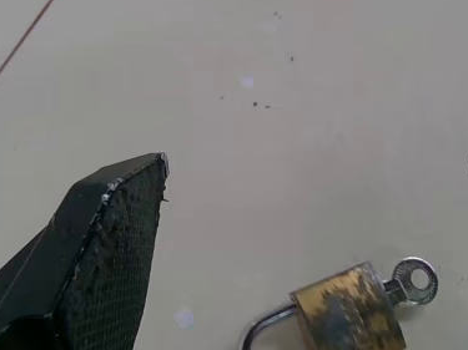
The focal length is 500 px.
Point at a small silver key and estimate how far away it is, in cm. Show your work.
Pixel: (402, 289)
Opposite edges: (388, 281), (437, 281)
Span in pixels = 437 - 388 = 49 px
Real span ≈ 1.3 cm
Distance from the camera = focal length · real span / span in pixels = 500 · 1.3 / 49 = 13.3 cm
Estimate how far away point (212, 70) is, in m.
0.19
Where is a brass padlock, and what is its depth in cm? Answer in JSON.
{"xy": [343, 312], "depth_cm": 12.4}
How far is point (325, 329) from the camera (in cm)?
12.1
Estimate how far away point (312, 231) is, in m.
0.14
